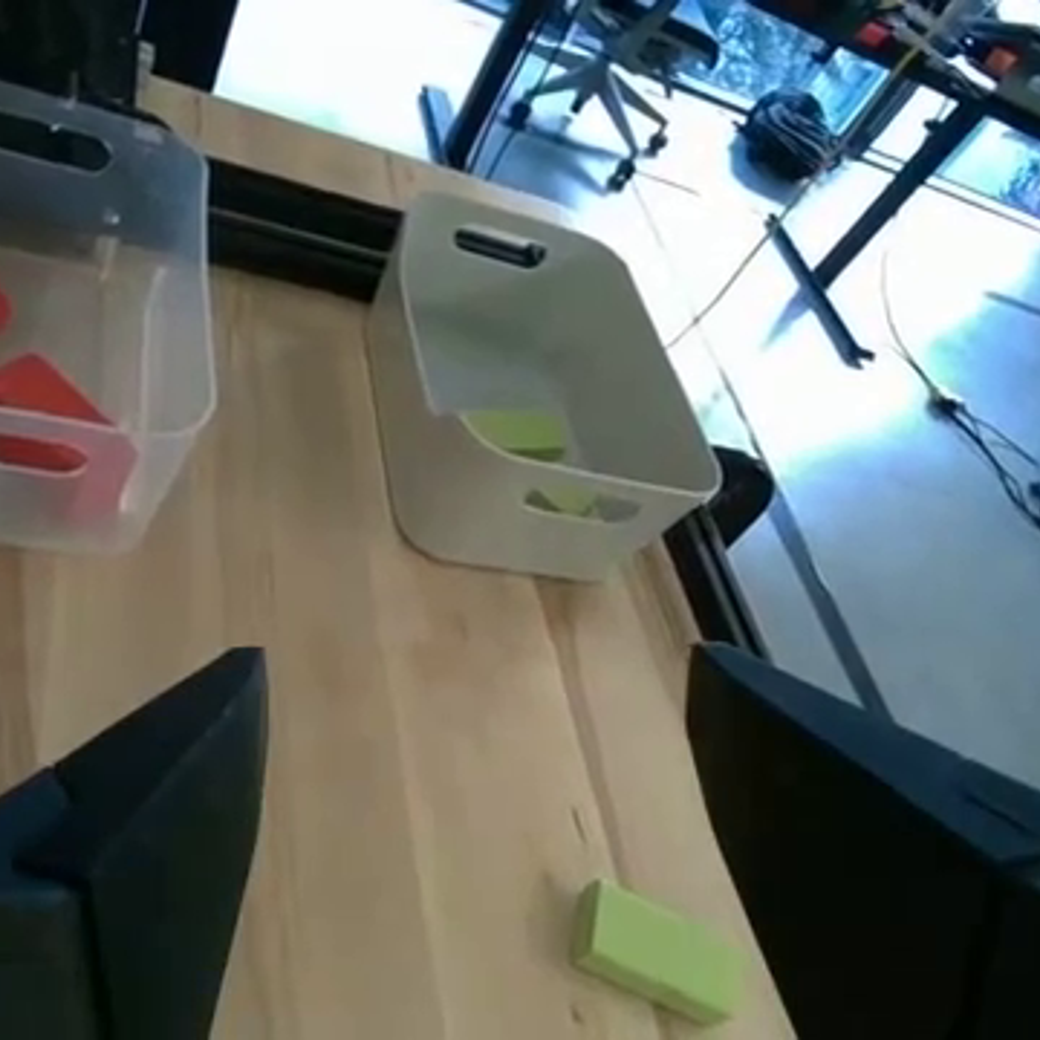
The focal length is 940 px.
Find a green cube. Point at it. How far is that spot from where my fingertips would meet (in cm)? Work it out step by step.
Where the fingertips would meet: at (490, 683), depth ≈ 10.9 cm
Green cube: at (648, 949), depth ≈ 34.3 cm
Forward = object depth - fingertip depth = 34.3 - 10.9 = 23.4 cm
Right of the fingertips ≈ 8.1 cm
Down from the fingertips ≈ 13.8 cm
Straight-line distance = sqrt(forward^2 + right^2 + down^2) = sqrt(23.4^2 + 8.1^2 + 13.8^2) = 28.3 cm
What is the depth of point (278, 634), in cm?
38.2
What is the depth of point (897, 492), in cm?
245.7
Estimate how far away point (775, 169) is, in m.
3.534
